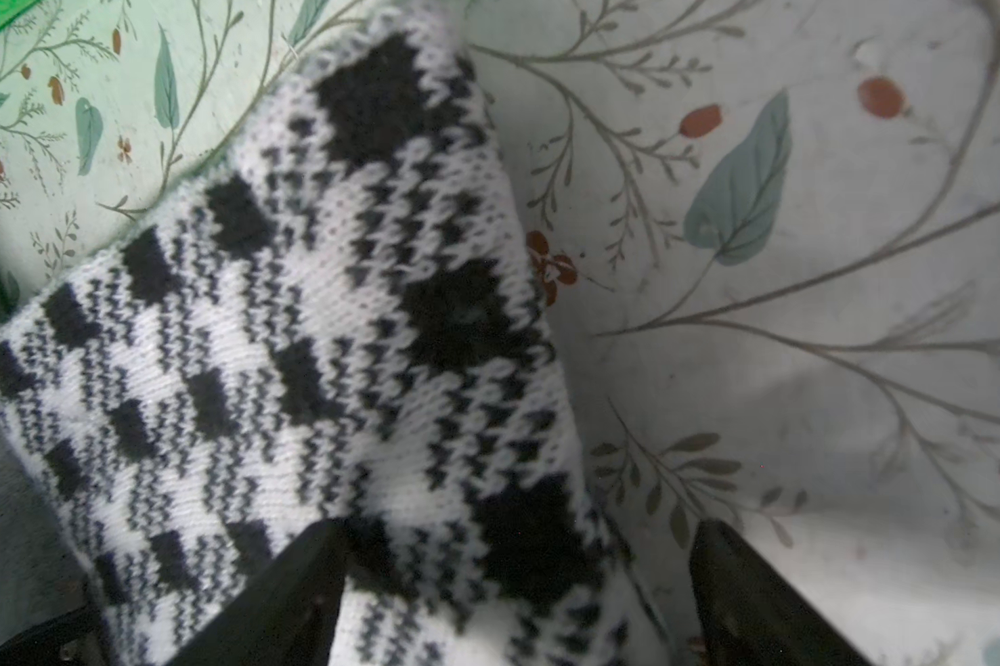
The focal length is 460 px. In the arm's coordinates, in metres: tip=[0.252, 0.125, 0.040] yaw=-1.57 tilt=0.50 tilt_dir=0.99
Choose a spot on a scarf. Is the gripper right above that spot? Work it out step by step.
Scarf: pixel (315, 344)
Where the gripper would land: (527, 546)
Offset right in the picture: about -0.045 m
Offset up in the picture: about 0.037 m
Picture right, in the arm's axes = (cos(yaw), sin(yaw)) = (cos(-1.57), sin(-1.57)) = (0.001, -1.000)
Picture up, in the arm's axes = (-sin(yaw), cos(yaw)) = (1.000, 0.001)
Move = offset right * picture right + offset up * picture up = -0.045 * (0.001, -1.000) + 0.037 * (1.000, 0.001) = (0.037, 0.045) m
Goal = tip + move = (0.252, 0.125) + (0.037, 0.045) = (0.289, 0.170) m
Length of the move = sqrt(0.037^2 + 0.045^2) = 0.058 m
Lined up (within 0.02 m)? 0.058 >= 0.02, so no
